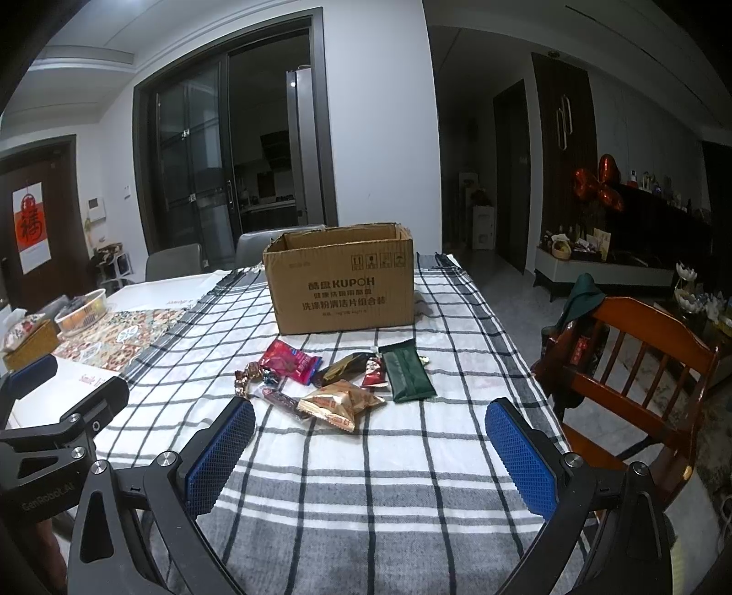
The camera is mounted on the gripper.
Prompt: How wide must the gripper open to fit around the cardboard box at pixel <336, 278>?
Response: I'd estimate 22.9 centimetres.

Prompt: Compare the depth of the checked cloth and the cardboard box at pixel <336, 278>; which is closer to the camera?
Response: The checked cloth is closer to the camera.

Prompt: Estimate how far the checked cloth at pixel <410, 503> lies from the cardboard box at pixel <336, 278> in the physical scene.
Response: It's about 32.5 centimetres.

